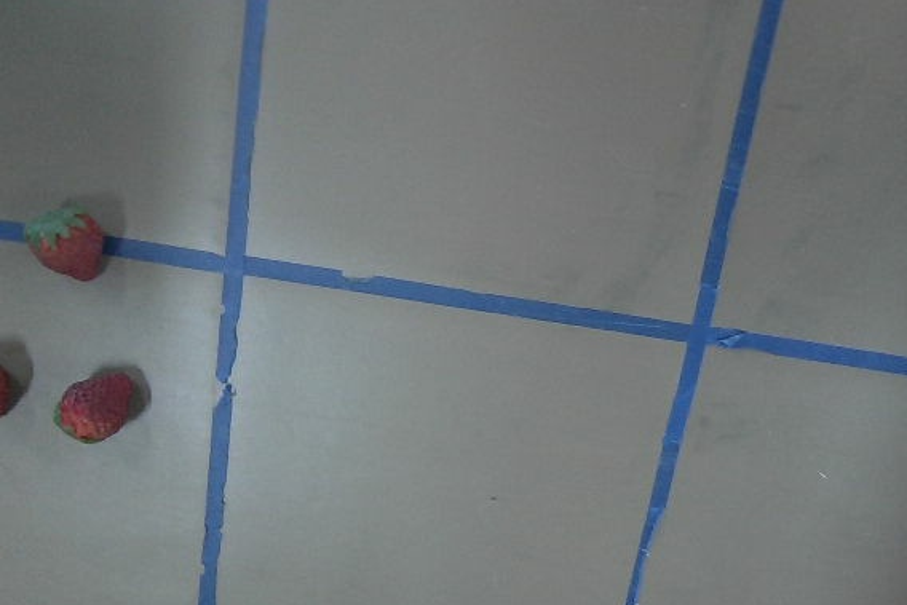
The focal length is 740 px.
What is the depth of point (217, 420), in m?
0.40
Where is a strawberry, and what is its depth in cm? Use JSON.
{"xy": [66, 237], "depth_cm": 34.3}
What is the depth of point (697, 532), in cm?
42.3
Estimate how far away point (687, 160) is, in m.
0.37
